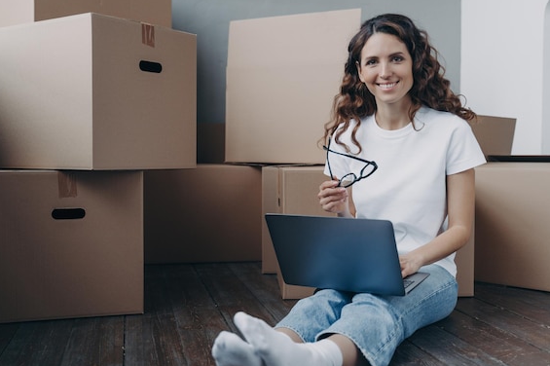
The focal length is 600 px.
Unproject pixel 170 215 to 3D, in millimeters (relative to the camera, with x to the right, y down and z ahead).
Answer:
(-369, 116, 2133)

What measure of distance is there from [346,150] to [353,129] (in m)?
0.05

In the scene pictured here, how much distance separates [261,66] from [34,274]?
1051 mm

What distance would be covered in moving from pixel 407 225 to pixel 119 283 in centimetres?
71

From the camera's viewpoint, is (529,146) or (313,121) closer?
(313,121)

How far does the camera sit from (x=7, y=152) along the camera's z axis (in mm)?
1527

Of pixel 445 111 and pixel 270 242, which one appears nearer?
pixel 445 111

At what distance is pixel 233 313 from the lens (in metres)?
1.50

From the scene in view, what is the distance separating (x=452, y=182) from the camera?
1312 millimetres

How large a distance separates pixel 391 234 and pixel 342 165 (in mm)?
398

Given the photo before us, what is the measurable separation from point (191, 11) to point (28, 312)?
5.03ft

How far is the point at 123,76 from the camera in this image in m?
1.43

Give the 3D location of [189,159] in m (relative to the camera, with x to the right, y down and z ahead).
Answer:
(-0.23, -0.06, 1.63)

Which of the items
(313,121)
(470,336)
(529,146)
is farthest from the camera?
(529,146)

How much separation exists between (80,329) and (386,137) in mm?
820

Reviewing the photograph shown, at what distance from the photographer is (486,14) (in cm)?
266

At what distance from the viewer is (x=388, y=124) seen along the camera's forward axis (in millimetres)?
1381

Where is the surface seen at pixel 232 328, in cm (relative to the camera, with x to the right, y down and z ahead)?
(-10, 33, 138)

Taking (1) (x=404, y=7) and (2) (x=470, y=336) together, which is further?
(1) (x=404, y=7)

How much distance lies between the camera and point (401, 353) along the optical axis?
1.20 meters

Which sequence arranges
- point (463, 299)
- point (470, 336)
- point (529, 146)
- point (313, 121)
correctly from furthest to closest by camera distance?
point (529, 146)
point (313, 121)
point (463, 299)
point (470, 336)

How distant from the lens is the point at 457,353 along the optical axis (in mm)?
1201

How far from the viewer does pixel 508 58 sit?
2510mm
